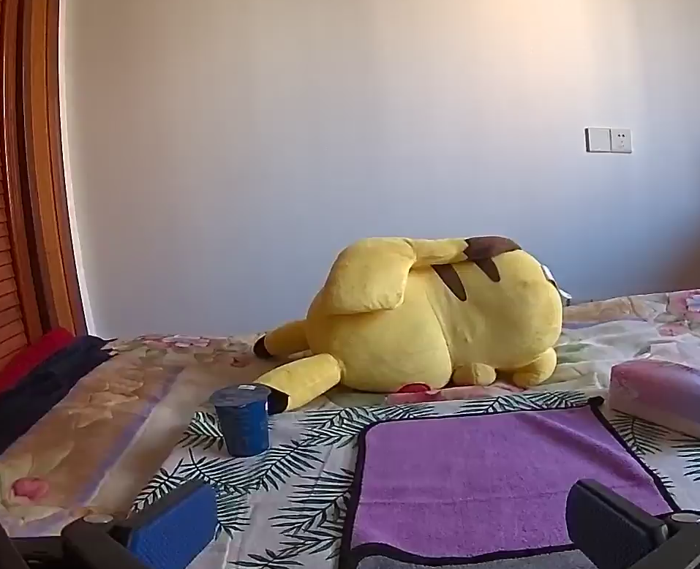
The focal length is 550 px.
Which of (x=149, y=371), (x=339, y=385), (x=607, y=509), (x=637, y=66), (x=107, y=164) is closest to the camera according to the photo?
(x=607, y=509)

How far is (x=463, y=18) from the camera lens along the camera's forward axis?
61.01 inches

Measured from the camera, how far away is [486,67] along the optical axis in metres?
1.572

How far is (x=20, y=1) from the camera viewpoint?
74.0 cm

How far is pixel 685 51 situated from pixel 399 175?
109.9 cm

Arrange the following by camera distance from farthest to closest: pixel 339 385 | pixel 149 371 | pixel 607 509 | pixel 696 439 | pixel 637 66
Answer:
pixel 637 66
pixel 149 371
pixel 339 385
pixel 696 439
pixel 607 509

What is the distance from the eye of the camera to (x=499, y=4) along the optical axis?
60.25 inches

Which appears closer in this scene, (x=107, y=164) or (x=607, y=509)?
(x=607, y=509)

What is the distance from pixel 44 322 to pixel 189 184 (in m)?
0.937

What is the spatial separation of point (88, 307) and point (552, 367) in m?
1.616

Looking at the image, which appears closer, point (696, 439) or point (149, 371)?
point (696, 439)

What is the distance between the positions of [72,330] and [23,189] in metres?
1.023

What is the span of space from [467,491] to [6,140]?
86.1 cm

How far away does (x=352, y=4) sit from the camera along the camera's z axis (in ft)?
5.131

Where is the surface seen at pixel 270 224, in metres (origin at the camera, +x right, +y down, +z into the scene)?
(-0.251, -0.192, 1.704)

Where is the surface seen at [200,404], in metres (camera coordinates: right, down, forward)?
(-0.208, 0.160, 0.720)

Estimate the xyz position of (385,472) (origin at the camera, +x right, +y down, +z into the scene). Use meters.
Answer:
(0.031, 0.170, 0.474)

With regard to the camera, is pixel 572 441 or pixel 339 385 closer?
pixel 572 441

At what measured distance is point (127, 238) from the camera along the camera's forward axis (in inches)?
68.61

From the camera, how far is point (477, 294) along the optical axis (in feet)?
2.398

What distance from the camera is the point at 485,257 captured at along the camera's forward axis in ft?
2.469

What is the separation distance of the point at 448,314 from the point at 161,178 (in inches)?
50.77

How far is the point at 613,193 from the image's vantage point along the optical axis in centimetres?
160.2
